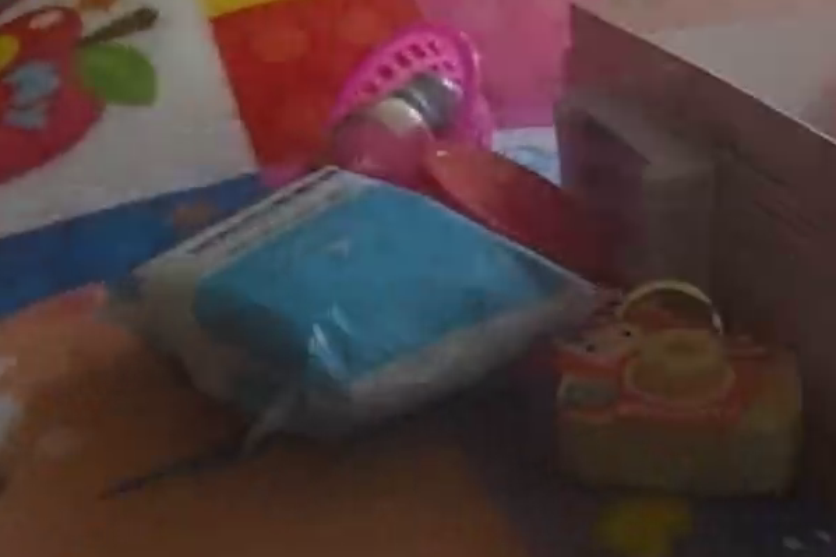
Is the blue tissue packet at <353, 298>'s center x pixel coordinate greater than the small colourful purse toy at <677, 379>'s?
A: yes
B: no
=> B
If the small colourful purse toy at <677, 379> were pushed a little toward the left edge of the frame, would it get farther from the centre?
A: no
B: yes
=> A
